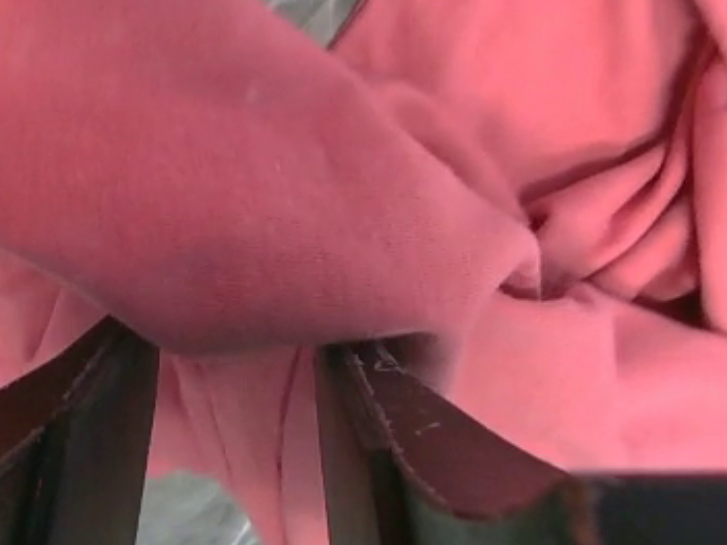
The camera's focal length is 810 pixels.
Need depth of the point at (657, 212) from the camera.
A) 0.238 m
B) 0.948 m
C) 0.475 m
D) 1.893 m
A
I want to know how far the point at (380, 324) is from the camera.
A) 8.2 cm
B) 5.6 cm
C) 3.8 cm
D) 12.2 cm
D
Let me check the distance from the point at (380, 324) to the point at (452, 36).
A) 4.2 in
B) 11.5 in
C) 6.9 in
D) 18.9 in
A
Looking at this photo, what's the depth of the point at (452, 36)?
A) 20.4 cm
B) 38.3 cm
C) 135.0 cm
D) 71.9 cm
A
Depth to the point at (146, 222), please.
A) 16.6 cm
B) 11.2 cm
B
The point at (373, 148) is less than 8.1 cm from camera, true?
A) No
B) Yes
A
